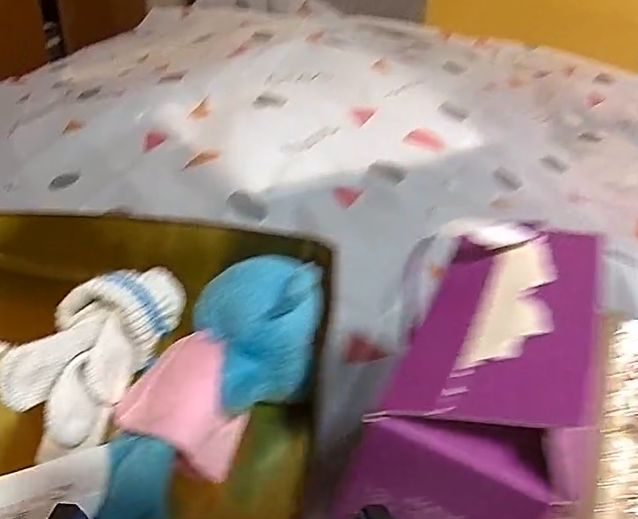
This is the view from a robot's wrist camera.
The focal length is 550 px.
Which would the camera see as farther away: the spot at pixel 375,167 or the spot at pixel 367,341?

The spot at pixel 375,167

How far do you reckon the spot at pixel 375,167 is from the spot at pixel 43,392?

35 centimeters

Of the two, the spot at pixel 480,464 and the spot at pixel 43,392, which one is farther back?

The spot at pixel 43,392

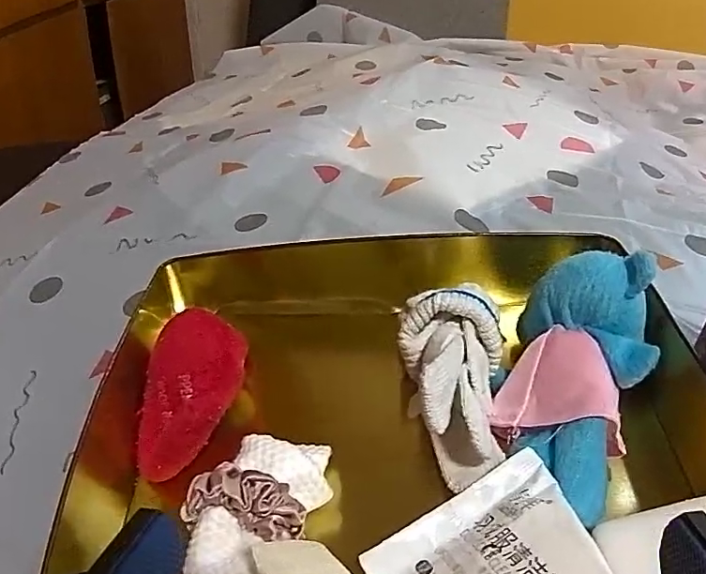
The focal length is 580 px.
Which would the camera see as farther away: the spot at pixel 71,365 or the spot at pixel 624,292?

The spot at pixel 71,365

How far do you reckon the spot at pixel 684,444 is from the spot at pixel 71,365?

37 centimeters

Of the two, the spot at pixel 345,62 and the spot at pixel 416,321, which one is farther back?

The spot at pixel 345,62

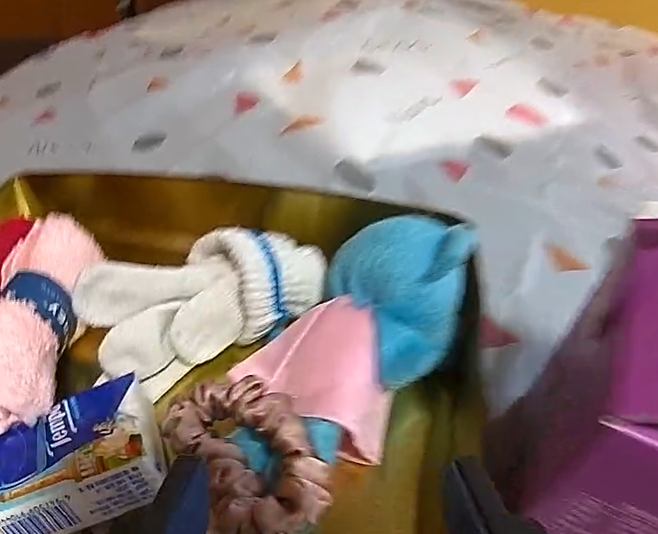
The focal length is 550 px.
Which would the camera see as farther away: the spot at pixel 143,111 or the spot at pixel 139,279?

The spot at pixel 143,111

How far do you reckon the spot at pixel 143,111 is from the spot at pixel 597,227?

39 centimeters

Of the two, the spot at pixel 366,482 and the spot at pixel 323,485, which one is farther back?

The spot at pixel 366,482

